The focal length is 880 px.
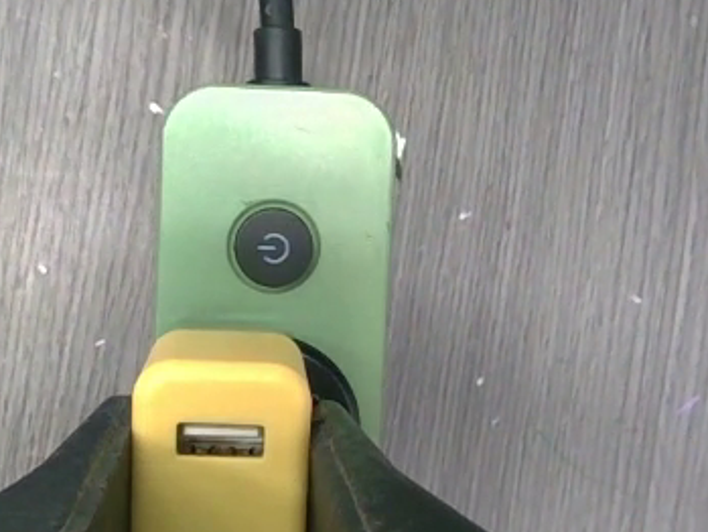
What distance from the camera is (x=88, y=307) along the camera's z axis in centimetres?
21.4

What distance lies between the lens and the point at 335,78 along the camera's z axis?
9.21 inches

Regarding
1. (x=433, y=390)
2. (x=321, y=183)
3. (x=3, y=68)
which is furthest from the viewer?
(x=433, y=390)

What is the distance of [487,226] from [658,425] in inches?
2.96

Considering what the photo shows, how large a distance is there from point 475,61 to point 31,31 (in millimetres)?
117

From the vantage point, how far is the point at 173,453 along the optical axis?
0.120 metres

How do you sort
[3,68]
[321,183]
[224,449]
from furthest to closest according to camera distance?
[3,68], [321,183], [224,449]

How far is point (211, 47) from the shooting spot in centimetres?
22.5

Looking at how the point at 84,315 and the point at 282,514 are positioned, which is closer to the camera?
the point at 282,514

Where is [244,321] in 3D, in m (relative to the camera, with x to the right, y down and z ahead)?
(-0.021, 0.011, 0.166)

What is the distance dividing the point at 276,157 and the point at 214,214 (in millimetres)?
16

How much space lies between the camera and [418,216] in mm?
239

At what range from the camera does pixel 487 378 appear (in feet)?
0.798

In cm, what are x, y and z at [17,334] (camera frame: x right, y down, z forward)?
(-8.4, 1.7, 20.9)

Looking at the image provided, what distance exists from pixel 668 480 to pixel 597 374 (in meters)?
0.037

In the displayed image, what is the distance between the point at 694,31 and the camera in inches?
10.38

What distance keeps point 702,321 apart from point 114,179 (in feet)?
0.552

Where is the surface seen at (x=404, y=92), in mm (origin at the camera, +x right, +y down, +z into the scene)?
(13, -46, 239)

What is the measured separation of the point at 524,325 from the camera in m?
0.247

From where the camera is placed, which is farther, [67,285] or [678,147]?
[678,147]

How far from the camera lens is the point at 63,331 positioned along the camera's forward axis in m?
0.212

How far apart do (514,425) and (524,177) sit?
2.65 inches

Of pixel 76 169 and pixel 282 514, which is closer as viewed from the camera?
pixel 282 514
